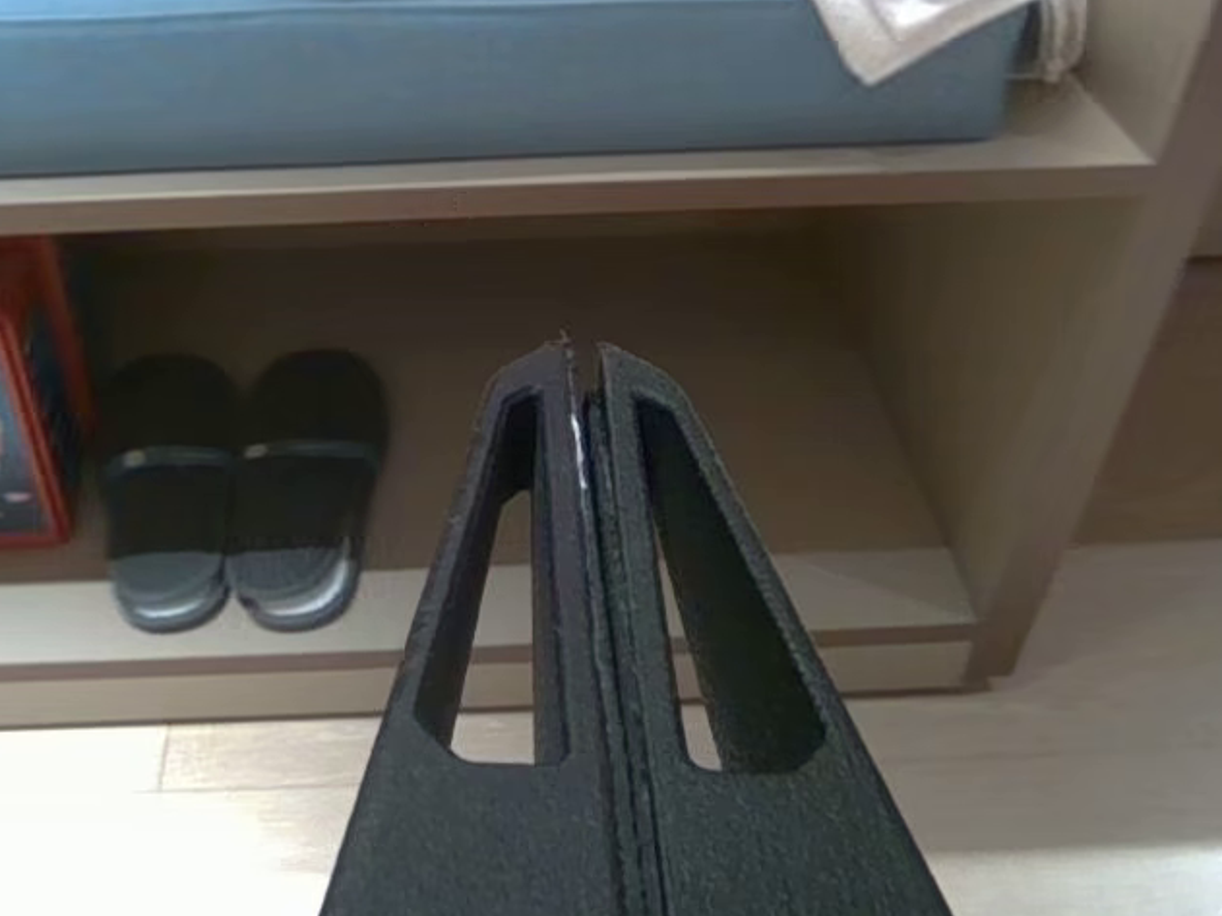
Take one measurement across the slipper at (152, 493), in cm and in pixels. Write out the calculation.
Physical span ≈ 9.5 cm
Edge pixels: (103, 493), (231, 493)
Apparent span = 231 - 103 = 128 px
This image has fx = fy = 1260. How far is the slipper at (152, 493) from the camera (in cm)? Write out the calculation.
Distance from the camera = focal length * physical span / apparent span = 1260 * 9.5 / 128 = 93.5 cm
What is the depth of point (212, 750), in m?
0.880
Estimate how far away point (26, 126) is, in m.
0.618
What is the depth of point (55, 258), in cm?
91.2
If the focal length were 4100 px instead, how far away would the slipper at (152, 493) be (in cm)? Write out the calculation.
Distance from the camera = focal length * physical span / apparent span = 4100 * 9.5 / 128 = 304.3 cm
